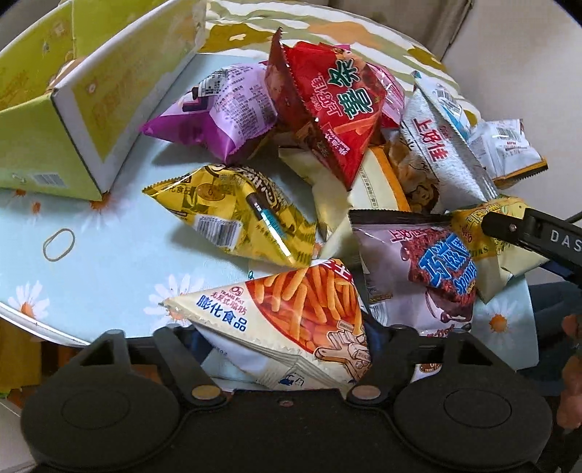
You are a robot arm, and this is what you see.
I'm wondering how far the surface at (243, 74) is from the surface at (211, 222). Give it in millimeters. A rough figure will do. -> Around 119 millimeters.
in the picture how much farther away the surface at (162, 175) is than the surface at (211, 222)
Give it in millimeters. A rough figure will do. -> Roughly 53 millimeters.
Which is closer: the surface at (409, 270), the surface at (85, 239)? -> That would be the surface at (409, 270).
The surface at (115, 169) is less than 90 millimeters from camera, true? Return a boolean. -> False
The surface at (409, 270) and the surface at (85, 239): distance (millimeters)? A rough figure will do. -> 252 millimeters
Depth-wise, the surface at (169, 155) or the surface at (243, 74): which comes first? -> The surface at (243, 74) is nearer.
